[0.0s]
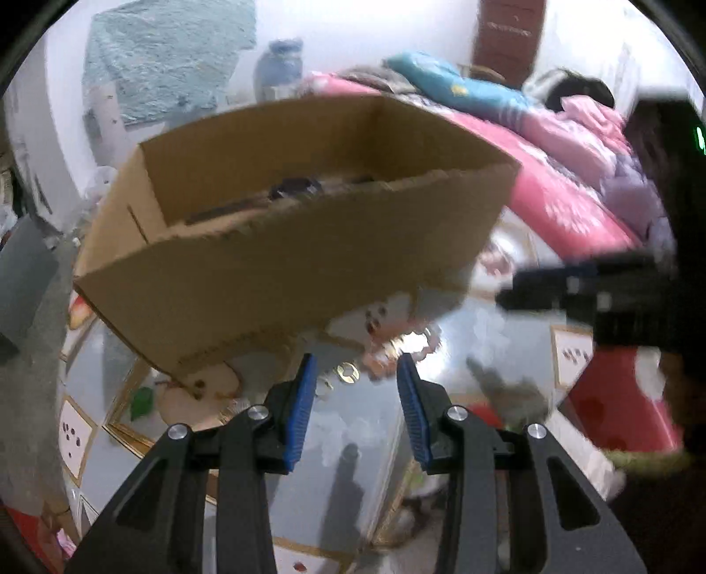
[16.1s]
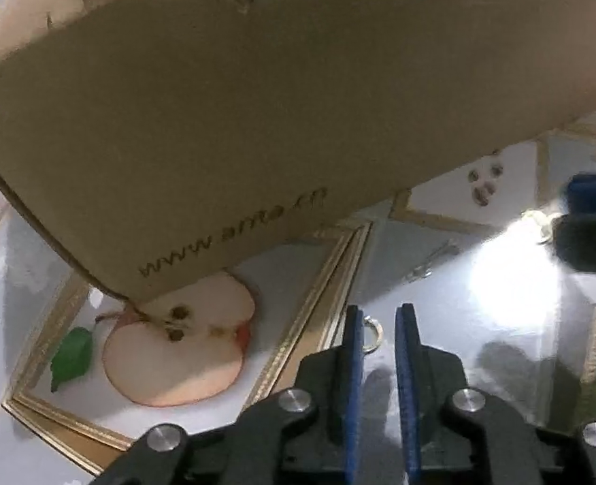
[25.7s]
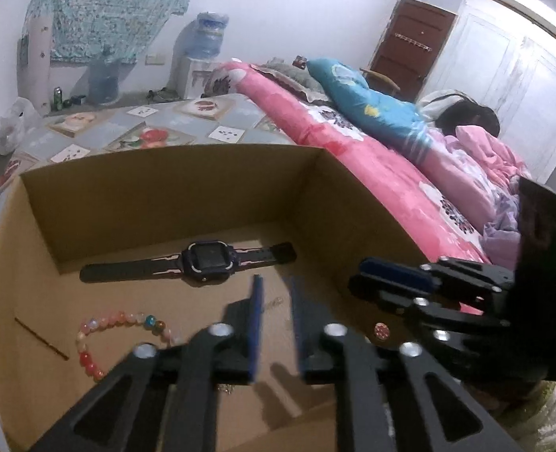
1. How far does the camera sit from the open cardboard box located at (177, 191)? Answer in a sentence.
The open cardboard box located at (177, 191) has a depth from the camera of 8 inches.
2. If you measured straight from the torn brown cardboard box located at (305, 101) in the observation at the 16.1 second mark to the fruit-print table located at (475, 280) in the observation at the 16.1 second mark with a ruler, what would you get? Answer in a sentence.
Taking depth into account, the torn brown cardboard box located at (305, 101) in the observation at the 16.1 second mark and the fruit-print table located at (475, 280) in the observation at the 16.1 second mark are 4 inches apart.
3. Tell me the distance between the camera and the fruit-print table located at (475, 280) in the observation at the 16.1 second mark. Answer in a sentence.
The depth of the fruit-print table located at (475, 280) in the observation at the 16.1 second mark is 6 inches.
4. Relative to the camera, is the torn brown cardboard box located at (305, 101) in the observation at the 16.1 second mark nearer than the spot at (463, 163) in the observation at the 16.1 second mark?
Yep.
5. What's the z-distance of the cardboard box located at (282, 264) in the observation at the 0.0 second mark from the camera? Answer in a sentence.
The cardboard box located at (282, 264) in the observation at the 0.0 second mark lies at roughly 5 inches from the camera.
